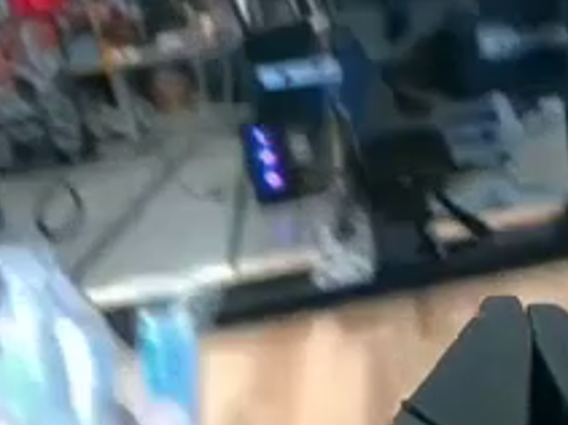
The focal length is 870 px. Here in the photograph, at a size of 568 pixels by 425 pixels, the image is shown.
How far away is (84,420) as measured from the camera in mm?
320

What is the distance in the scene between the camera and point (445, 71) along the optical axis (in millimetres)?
478

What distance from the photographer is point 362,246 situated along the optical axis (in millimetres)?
746

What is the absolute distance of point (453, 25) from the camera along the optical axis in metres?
0.474

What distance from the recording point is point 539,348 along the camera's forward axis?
8.9 cm

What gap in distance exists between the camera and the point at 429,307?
0.690 metres

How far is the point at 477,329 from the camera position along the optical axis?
0.096 metres

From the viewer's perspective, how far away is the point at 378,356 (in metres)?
0.633

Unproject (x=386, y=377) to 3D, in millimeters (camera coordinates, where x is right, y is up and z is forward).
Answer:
(72, -113, 598)

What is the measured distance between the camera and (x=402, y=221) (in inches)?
28.91
